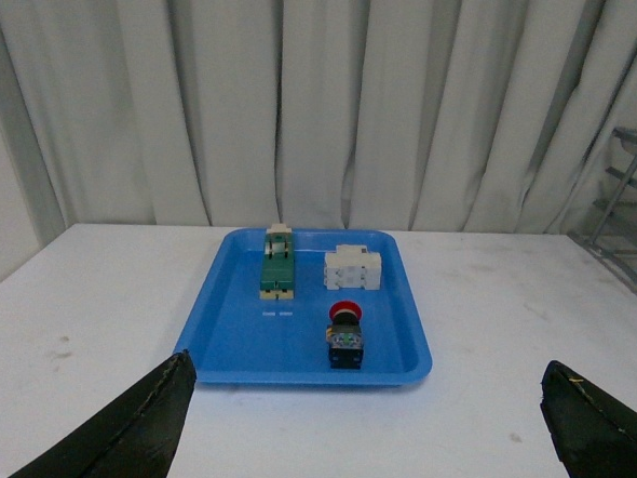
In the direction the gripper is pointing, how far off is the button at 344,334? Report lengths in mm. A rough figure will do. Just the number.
283
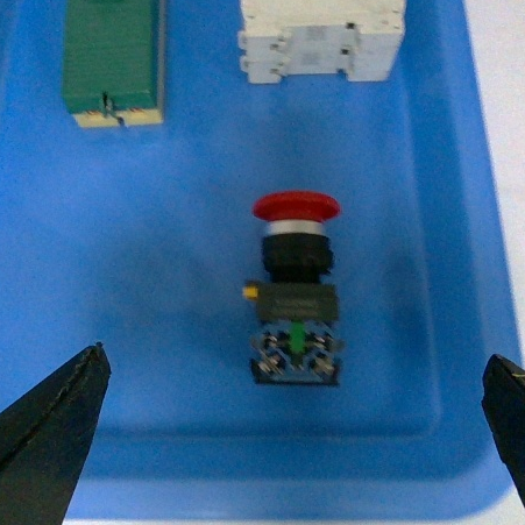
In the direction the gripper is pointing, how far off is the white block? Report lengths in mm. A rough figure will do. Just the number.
151
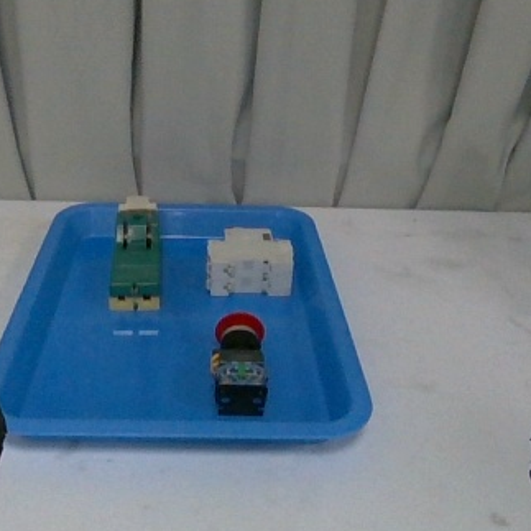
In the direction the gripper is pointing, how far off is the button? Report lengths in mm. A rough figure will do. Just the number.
286
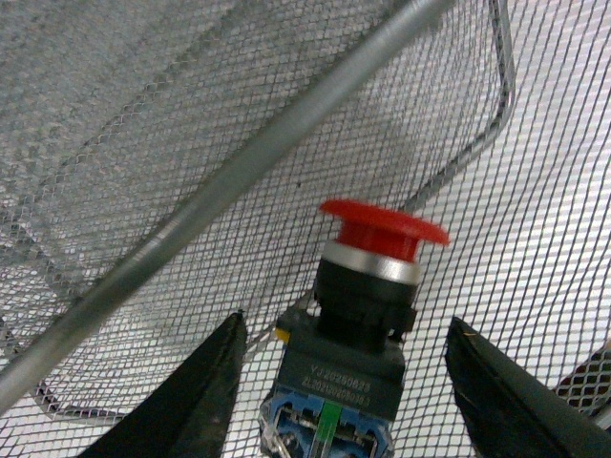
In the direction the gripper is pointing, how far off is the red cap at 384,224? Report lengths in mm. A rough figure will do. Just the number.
7
